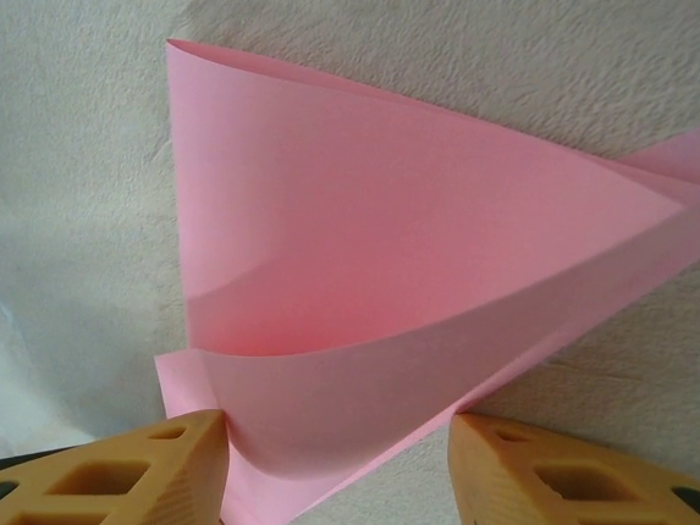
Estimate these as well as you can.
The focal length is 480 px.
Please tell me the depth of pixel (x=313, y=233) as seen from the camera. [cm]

About 8.3cm from the camera.

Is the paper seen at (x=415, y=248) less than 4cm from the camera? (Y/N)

N

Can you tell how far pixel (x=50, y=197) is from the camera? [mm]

Roughly 126mm.

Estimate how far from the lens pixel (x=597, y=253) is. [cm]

Close to 6.3cm.

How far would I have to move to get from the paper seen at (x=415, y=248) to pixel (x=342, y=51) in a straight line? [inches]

Somewhere around 1.2in.

